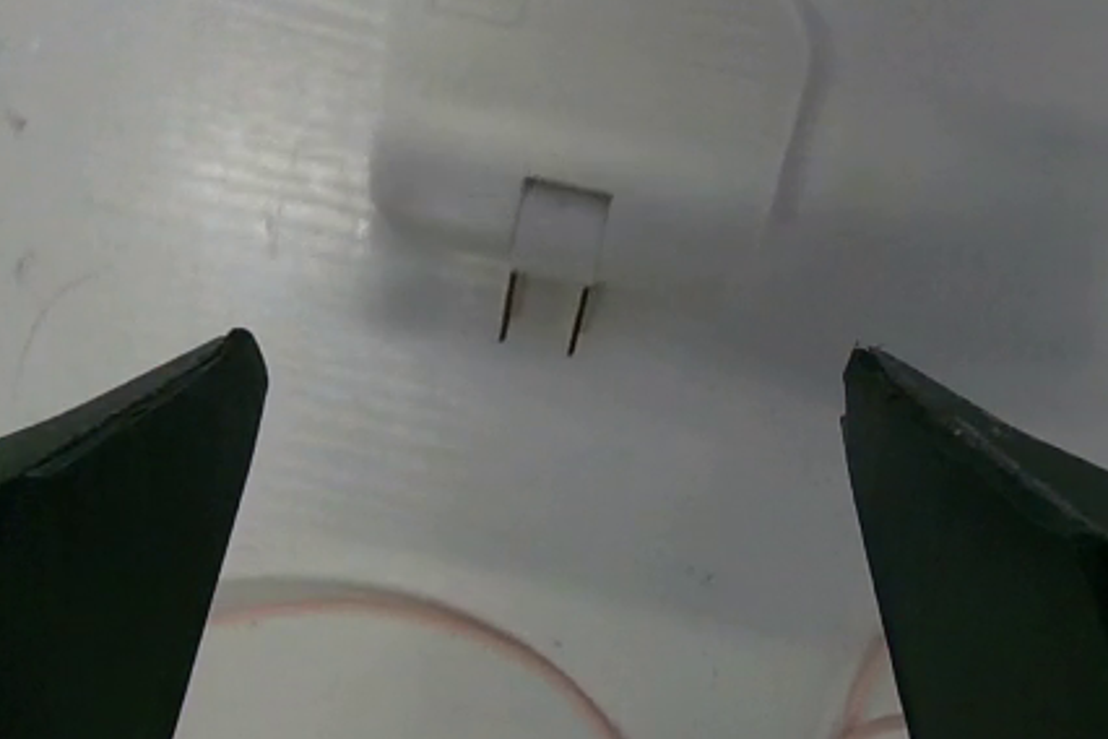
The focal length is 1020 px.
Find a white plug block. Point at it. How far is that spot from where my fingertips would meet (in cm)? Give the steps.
Where the fingertips would meet: at (548, 367), depth ≈ 14.9 cm
White plug block: at (596, 89), depth ≈ 15.9 cm
Ahead = object depth - fingertip depth = 15.9 - 14.9 = 1.0 cm
Right of the fingertips ≈ 0.7 cm
Down from the fingertips ≈ -4.2 cm
Straight-line distance = √(ahead² + right² + down²) = √(1.0² + 0.7² + (-4.2)²) = 4.4 cm
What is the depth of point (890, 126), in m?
0.173
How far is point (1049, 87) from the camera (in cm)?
16.9
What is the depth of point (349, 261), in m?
0.187
